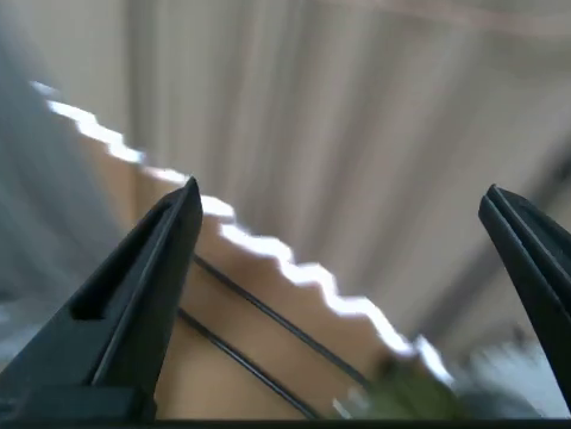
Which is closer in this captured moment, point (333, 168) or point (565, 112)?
point (565, 112)

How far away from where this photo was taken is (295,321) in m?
1.037

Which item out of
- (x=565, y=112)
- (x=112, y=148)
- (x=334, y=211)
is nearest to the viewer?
(x=565, y=112)

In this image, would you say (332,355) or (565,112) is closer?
(565,112)

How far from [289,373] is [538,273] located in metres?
0.886

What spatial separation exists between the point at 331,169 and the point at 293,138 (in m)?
0.119

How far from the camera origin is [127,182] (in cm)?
126.1

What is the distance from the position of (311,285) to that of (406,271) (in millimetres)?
274

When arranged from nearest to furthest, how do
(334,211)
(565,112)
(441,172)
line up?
(565,112), (441,172), (334,211)

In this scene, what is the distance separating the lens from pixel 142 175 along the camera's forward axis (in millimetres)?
1285

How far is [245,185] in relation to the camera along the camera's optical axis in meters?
1.116

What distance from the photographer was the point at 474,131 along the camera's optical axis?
2.353 ft

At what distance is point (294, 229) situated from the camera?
44.38 inches

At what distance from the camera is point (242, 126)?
39.29 inches

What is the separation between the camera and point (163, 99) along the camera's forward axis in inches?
41.97

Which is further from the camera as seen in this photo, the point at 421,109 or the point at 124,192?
the point at 124,192

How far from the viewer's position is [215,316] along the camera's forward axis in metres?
1.016

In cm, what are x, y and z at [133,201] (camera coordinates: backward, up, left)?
(-121.6, 3.8, 45.6)

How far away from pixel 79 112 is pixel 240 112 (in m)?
0.671

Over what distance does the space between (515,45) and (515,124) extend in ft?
0.457

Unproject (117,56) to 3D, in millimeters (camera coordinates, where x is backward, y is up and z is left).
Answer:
(-1074, 424, 449)

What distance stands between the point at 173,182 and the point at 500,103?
3.252ft

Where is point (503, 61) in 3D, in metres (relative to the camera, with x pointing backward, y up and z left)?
(-0.623, 0.259, -0.371)
